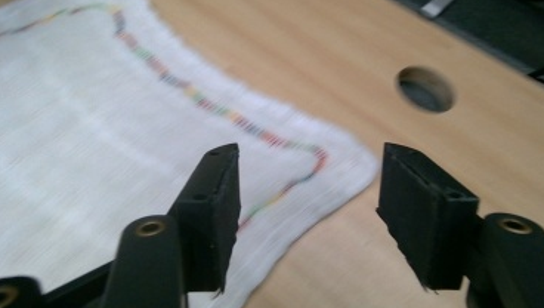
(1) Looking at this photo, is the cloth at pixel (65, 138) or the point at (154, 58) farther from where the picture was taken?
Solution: the point at (154, 58)
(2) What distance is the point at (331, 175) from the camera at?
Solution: 20.5 cm
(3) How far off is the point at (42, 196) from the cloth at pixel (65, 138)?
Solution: 3.7 cm
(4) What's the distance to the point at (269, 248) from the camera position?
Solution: 17.8 cm
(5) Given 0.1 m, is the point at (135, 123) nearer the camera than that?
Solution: no
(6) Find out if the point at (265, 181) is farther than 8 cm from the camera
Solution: yes
